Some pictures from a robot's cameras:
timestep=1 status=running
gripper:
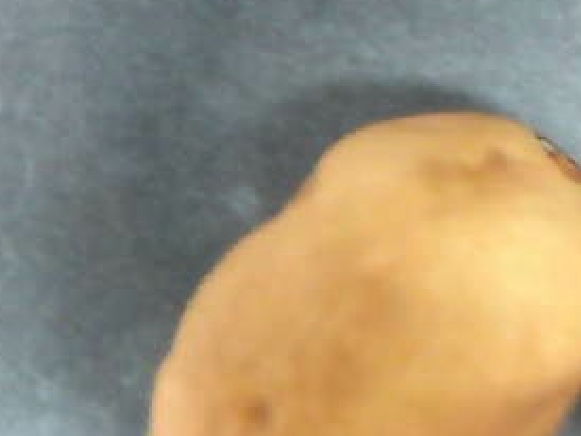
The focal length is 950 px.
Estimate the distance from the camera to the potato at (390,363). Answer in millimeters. approx. 137 millimetres
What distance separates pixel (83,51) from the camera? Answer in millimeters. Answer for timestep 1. approx. 236 millimetres
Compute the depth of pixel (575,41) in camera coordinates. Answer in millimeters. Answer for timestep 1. approx. 175 millimetres
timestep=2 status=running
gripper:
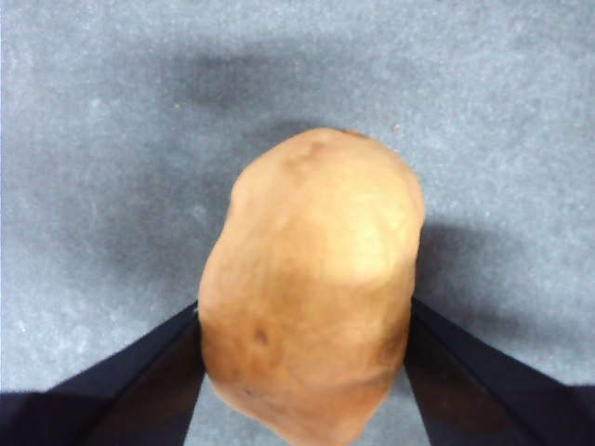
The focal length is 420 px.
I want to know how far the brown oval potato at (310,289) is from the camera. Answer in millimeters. approx. 92 millimetres
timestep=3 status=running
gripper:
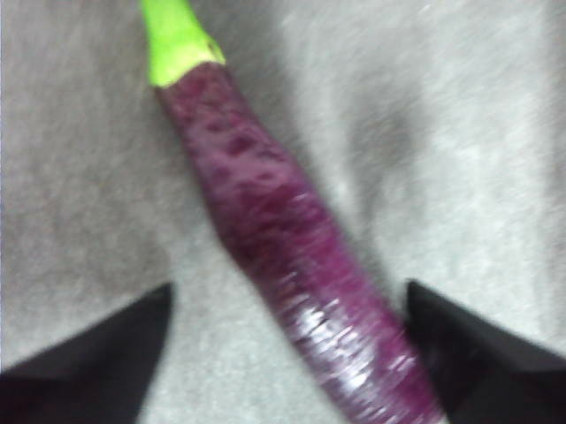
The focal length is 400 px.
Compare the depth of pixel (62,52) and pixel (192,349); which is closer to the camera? pixel (62,52)
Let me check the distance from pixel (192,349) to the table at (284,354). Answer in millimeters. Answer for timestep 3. approx. 36 millimetres
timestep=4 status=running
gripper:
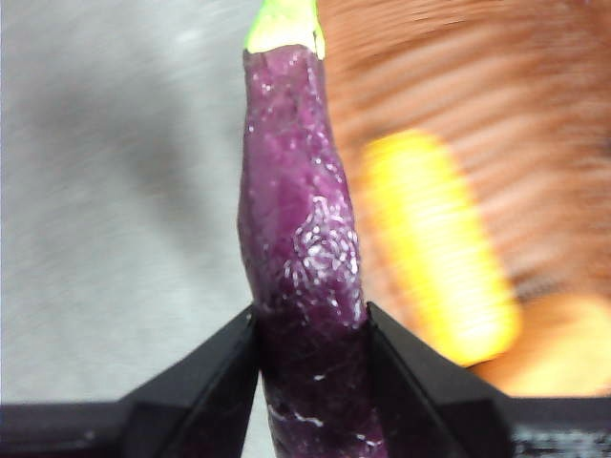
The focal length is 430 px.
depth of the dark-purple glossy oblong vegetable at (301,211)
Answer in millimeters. approx. 104 millimetres
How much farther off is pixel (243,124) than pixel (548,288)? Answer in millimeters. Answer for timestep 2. approx. 36 millimetres
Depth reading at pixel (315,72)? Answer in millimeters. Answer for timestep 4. approx. 116 millimetres
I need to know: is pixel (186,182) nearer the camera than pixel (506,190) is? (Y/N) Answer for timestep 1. N
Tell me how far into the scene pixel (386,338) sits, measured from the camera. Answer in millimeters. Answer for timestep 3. approx. 121 millimetres
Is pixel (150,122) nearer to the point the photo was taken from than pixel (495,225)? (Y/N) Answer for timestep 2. N
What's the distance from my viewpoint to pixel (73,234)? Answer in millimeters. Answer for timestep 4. approx. 324 millimetres
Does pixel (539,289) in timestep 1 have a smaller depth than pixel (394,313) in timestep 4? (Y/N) Y
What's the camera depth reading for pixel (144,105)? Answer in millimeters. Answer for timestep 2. approx. 189 millimetres
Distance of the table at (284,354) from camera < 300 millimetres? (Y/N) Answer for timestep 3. Y
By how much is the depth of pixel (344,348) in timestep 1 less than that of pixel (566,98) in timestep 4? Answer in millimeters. 166 millimetres
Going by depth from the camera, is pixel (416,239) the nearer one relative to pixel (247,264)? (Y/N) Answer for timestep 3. N
